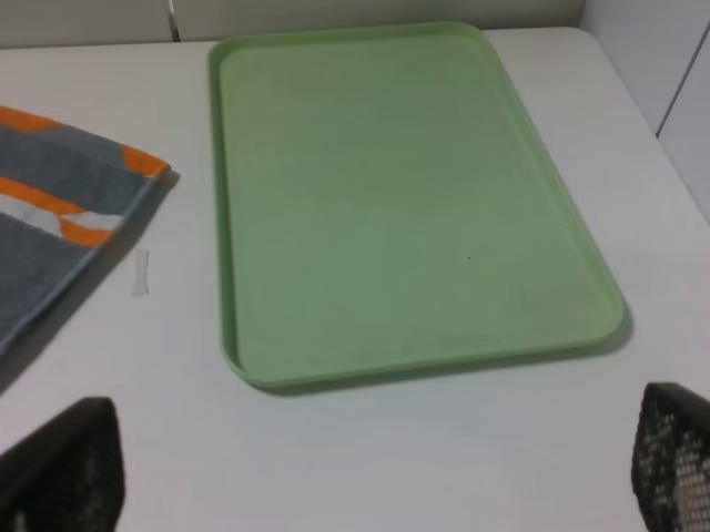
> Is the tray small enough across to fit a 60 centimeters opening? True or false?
true
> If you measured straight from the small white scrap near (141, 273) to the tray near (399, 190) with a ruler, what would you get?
~19.3 centimeters
